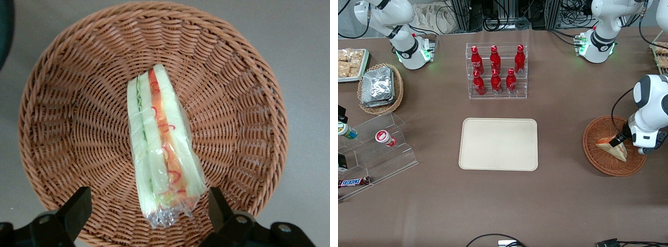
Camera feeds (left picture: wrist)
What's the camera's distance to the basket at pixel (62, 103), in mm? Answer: 243 millimeters
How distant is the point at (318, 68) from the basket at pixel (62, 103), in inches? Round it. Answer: 13 inches
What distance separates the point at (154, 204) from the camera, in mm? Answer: 146 millimeters
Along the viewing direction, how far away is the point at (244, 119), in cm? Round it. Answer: 24 centimeters
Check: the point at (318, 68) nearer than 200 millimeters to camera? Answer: no
